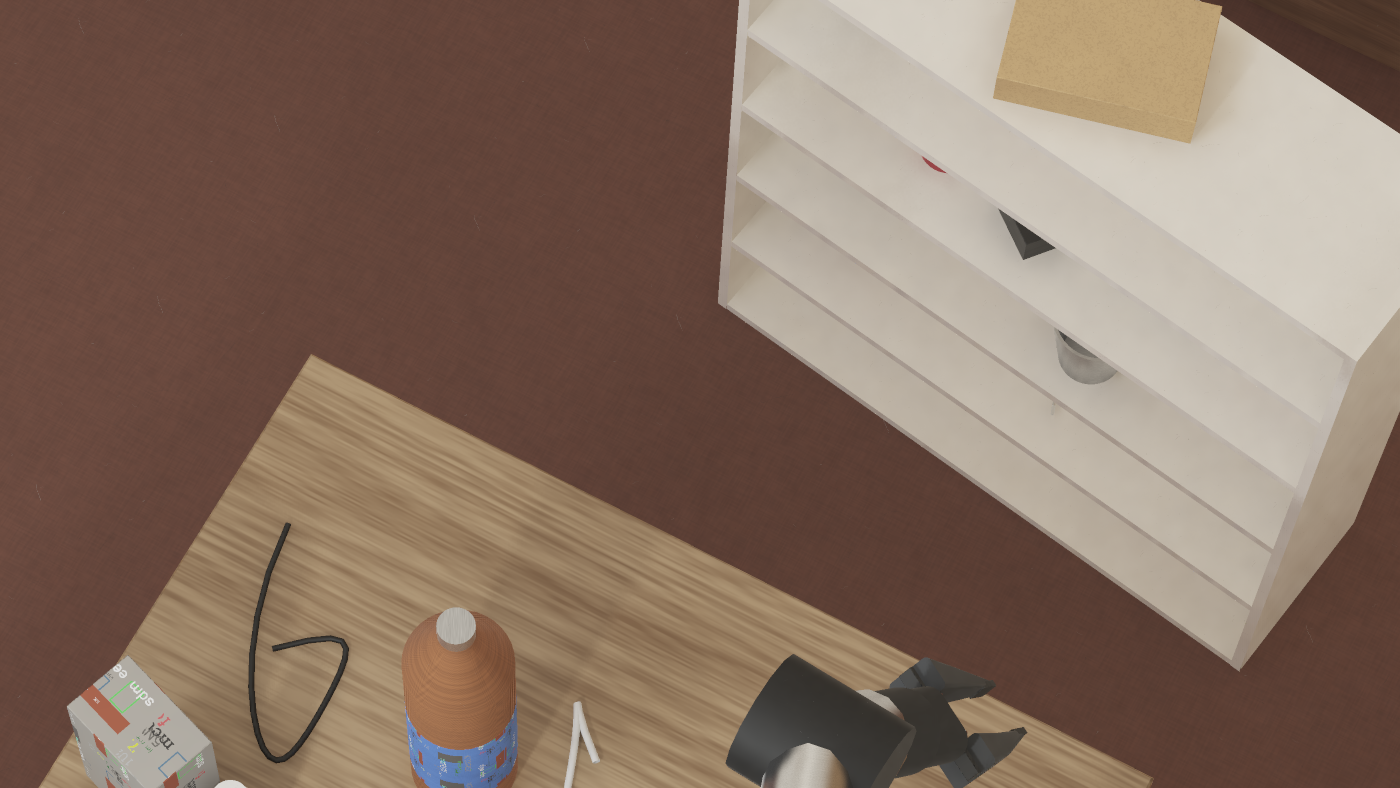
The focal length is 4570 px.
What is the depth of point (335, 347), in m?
4.630
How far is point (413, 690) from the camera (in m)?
3.517
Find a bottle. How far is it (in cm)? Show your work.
Location: (460, 702)
Edges: (405, 700), (515, 696)
Size in the image = sqrt((515 - 405)^2 + (700 - 696)^2) = 110 px
True size ≈ 8.5 cm
Depth = focal length * true size / size in the image = 4570 * 8.5 / 110 = 353.1 cm
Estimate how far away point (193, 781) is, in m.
3.609
